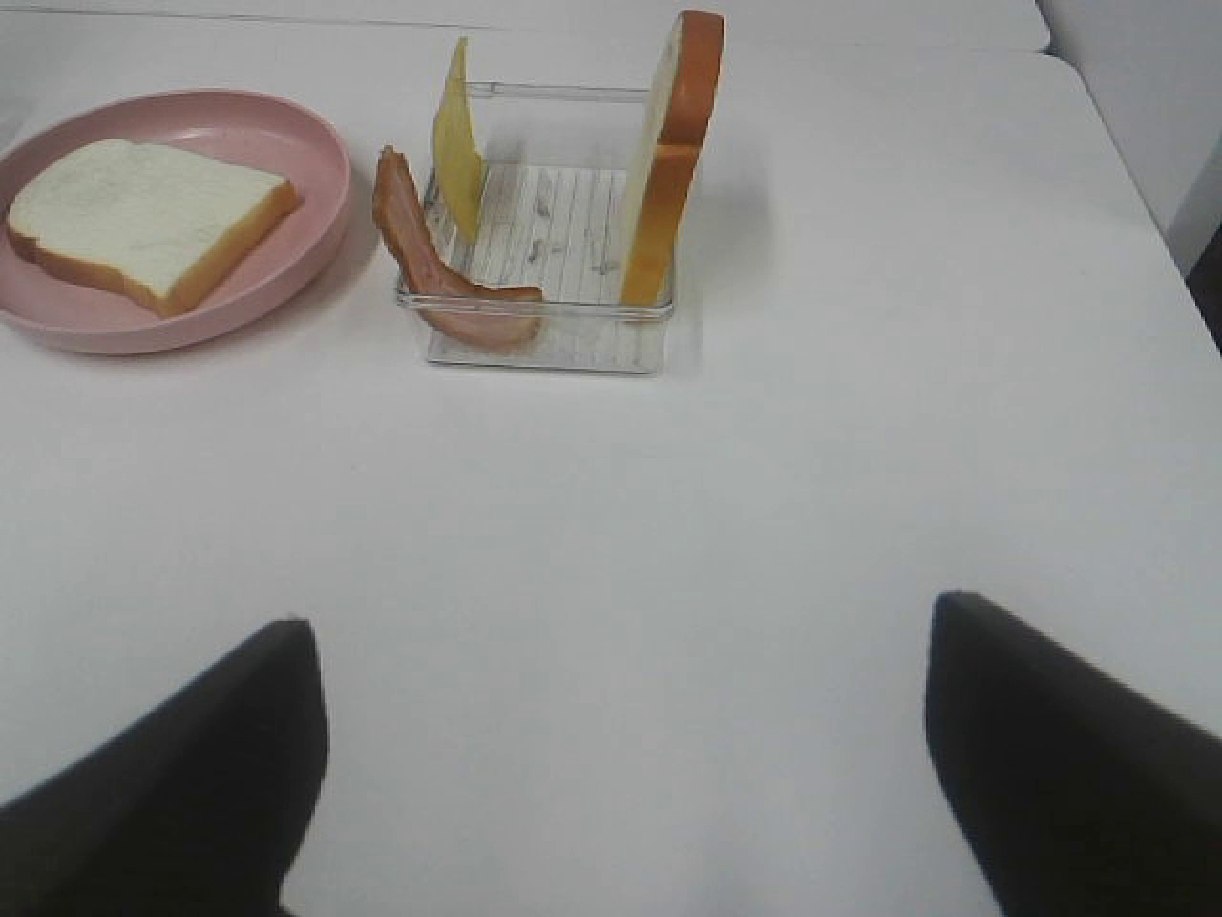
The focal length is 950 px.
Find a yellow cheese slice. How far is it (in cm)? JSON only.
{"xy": [455, 157], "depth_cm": 52.3}
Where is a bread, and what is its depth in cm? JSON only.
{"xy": [142, 220], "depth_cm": 51.1}
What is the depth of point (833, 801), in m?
0.35
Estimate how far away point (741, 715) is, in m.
0.37
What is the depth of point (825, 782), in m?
0.35
